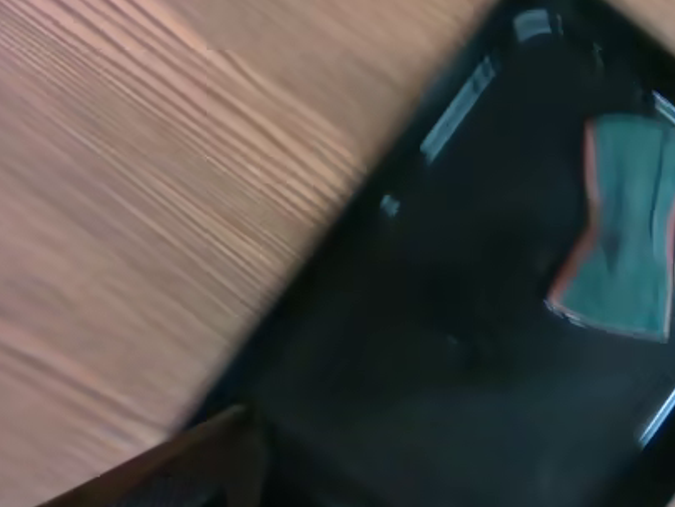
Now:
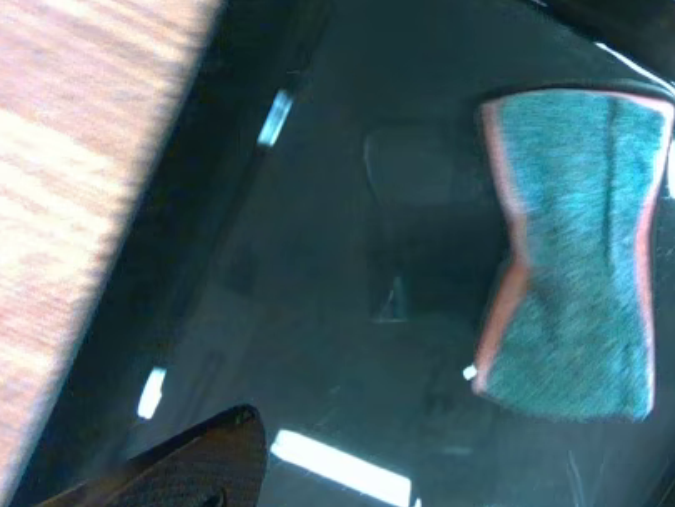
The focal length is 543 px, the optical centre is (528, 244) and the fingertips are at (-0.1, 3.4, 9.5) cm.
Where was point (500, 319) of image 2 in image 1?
[577, 260]
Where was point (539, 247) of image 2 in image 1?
[608, 214]
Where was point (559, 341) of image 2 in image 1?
[615, 273]
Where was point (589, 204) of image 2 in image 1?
[643, 192]
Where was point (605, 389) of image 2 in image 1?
[640, 313]
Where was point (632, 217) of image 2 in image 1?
[668, 205]
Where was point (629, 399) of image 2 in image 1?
[653, 325]
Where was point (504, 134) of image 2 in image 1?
[597, 140]
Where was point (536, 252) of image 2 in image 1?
[606, 218]
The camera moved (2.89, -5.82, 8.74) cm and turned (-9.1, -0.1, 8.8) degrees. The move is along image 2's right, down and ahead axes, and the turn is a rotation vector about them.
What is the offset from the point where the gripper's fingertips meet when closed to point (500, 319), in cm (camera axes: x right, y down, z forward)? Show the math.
In image 1: (577, 260)
Lens distortion: small
Without the rotation = (577, 260) rotated by (9.1, 0.1, -8.8) degrees = (574, 166)
Disparity in y = 166 − 319 = -153 px
Pixels from centre = 166 − 244 = -78 px
Depth = (focal length × move down − pixels from centre × move ahead) ÷ disparity = (543 × (-5.82) − (-78) × 8.74) ÷ (-153) = (-3160.26 − (-681.72)) ÷ (-153) = -2478.54 ÷ (-153) = 16.2 cm
Right of the camera = (x − centre x) × depth ÷ focal length = (500 − 528) × 16.2 ÷ 543 = -0.8 cm
Down from the camera = (y − centre y) × depth ÷ focal length = (319 − 244) × 16.2 ÷ 543 = 2.2 cm
Offset = (right, down, depth) − fingertips = (-0.8, 2.2, 16.2) − (-0.1, 3.4, 9.5) = (-0.7, -1.2, 6.7) cm
Would the fingertips close on that exact spot? no
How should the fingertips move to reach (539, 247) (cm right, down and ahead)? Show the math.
In image 1: (608, 214)
Lens distortion: small
Without the rotation = (608, 214) rotated by (9.1, 0.1, -8.8) degrees = (598, 114)
Disparity in y = 114 − 247 = -133 px
Pixels from centre = 114 − 244 = -130 px
Depth = (focal length × move down − pixels from centre × move ahead) ÷ disparity = (543 × (-5.82) − (-130) × 8.74) ÷ (-133) = (-3160.26 − (-1136.2)) ÷ (-133) = -2024.06 ÷ (-133) = 15.2 cm
Right of the camera = (x − centre x) × depth ÷ focal length = (539 − 528) × 15.2 ÷ 543 = 0.3 cm
Down from the camera = (y − centre y) × depth ÷ focal length = (247 − 244) × 15.2 ÷ 543 = 0.1 cm
Offset = (right, down, depth) − fingertips = (0.3, 0.1, 15.2) − (-0.1, 3.4, 9.5) = (0.4, -3.3, 5.7) cm
Would the fingertips close on that exact spot? no
